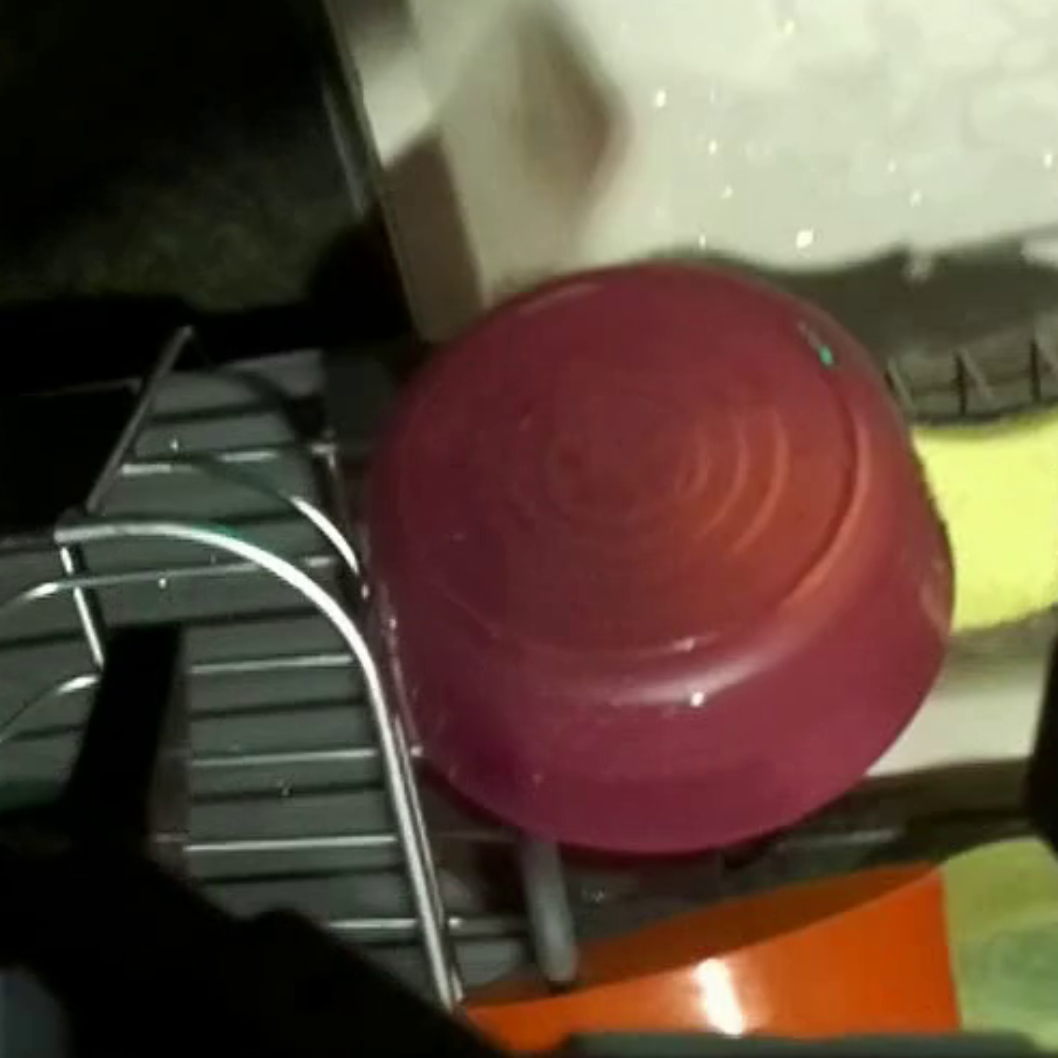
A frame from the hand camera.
### Can you estimate how wide the purple bowl @ x=663, y=560 actually is?
9.6cm

### What's the spatial distance between the purple bowl @ x=663, y=560 and the orange bowl @ x=770, y=979?
Approximately 12.8cm.

### From the camera, how far is the purple bowl @ x=663, y=560?
It's about 27.0cm away.

